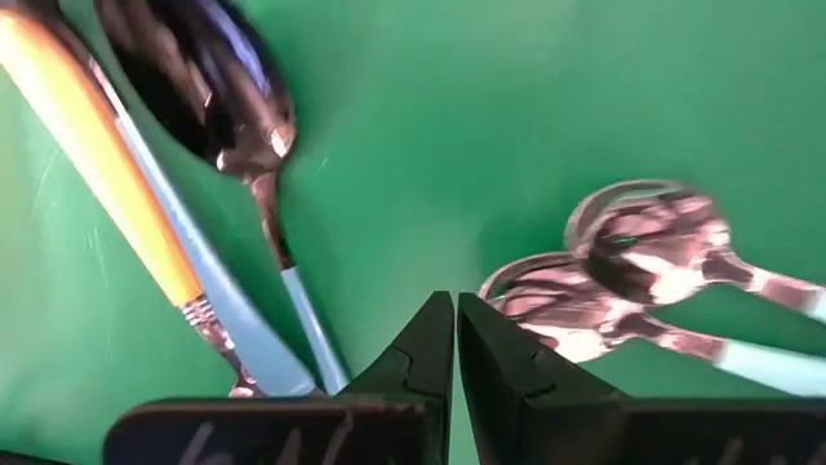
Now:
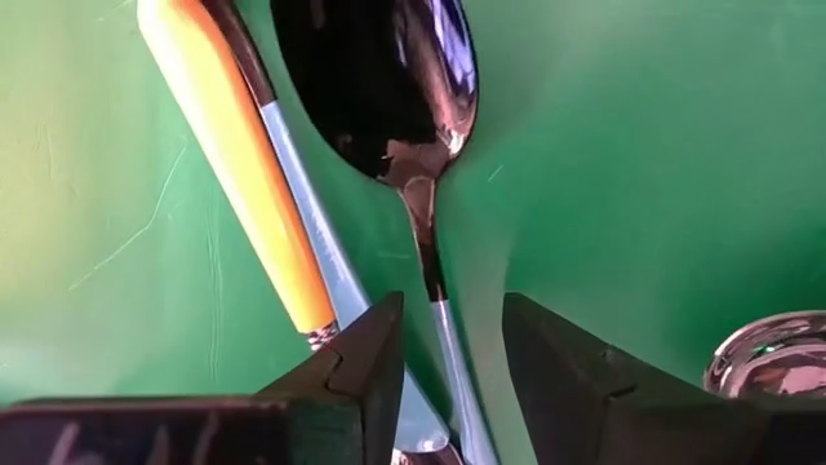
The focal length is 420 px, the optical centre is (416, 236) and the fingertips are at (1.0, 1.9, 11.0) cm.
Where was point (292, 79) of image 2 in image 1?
[136, 91]
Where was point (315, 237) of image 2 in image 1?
[178, 227]
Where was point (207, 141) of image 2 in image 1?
[73, 151]
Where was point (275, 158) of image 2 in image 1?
[136, 166]
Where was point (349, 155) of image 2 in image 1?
[203, 155]
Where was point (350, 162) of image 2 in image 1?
[205, 160]
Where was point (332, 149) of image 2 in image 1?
[187, 149]
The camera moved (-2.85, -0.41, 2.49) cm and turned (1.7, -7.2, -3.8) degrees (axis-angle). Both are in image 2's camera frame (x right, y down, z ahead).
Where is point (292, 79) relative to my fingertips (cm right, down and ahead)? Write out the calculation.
Match in image 1: (136, 91)
Lens distortion: small
With the camera's turn undone = (136, 91) rotated by (-1.7, 7.2, 3.8) degrees = (218, 99)
Shift in x = 218 − 292 = -74 px
Pixels from centre = 218 − 416 = -198 px
Depth = (focal length × move right − pixels from centre × move ahead) / shift = (420 × (-2.85) − (-198) × 2.49) / (-74) = (-1197 − (-493.02)) / (-74) = -703.98 / (-74) = 9.5 cm
Right of the camera = (x − centre x) × depth / focal length = (292 − 416) × 9.5 / 420 = -2.8 cm
Down from the camera = (y − centre y) × depth / focal length = (79 − 236) × 9.5 / 420 = -3.6 cm
From the fingertips = (right, down, depth) − fingertips = (-2.8, -3.6, 9.5) − (1.0, 1.9, 11.0) = (-3.8, -5.5, -1.5) cm
Is that point where the fingertips would close? no
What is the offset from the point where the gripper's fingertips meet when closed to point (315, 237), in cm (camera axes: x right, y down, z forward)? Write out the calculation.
Match in image 1: (178, 227)
Lens distortion: small
With the camera's turn undone = (178, 227) rotated by (-1.7, 7.2, 3.8) degrees = (244, 227)
Shift in x = 244 − 315 = -71 px
Pixels from centre = 244 − 416 = -172 px
Depth = (focal length × move right − pixels from centre × move ahead) / shift = (420 × (-2.85) − (-172) × 2.49) / (-71) = (-1197 − (-428.28)) / (-71) = -768.72 / (-71) = 10.8 cm
Right of the camera = (x − centre x) × depth / focal length = (315 − 416) × 10.8 / 420 = -2.6 cm
Down from the camera = (y − centre y) × depth / focal length = (237 − 236) × 10.8 / 420 = 0.0 cm
From the fingertips = (right, down, depth) − fingertips = (-2.6, 0.0, 10.8) − (1.0, 1.9, 11.0) = (-3.6, -1.9, -0.2) cm
Is that point where the fingertips would close? no
